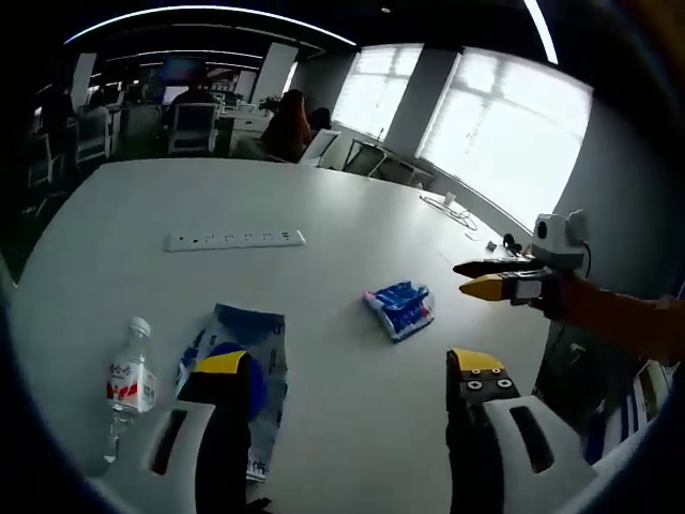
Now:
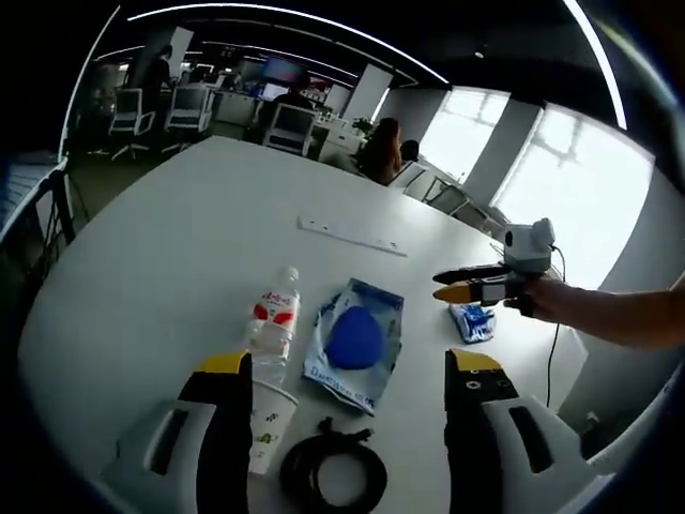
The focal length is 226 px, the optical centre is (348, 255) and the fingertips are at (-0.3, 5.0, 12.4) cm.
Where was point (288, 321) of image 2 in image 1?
[132, 395]
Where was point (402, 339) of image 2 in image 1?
[289, 374]
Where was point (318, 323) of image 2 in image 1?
[179, 380]
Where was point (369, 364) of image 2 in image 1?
[250, 418]
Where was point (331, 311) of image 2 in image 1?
[194, 358]
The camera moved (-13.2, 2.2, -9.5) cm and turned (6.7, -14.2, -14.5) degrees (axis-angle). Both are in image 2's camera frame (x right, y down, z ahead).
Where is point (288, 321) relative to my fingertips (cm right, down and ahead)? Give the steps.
Same point in image 1: (132, 395)
Lens distortion: too large to triangulate
Depth: about 22.9 cm
Right of the camera: about -6.4 cm
Down from the camera: about 7.2 cm
Offset = (right, down, depth) - fingertips = (-6.4, 7.2, 22.9) - (-0.3, 5.0, 12.4) = (-6.1, 2.2, 10.5) cm
Would the fingertips close on that exact spot? no
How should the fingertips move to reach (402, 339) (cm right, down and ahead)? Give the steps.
Same point in image 1: (289, 374)
Lens distortion: too large to triangulate
Depth: about 34.7 cm
Right of the camera: about 9.1 cm
Down from the camera: about 14.0 cm
Offset = (right, down, depth) - fingertips = (9.1, 14.0, 34.7) - (-0.3, 5.0, 12.4) = (9.4, 9.0, 22.3) cm
Would the fingertips close on that exact spot? no
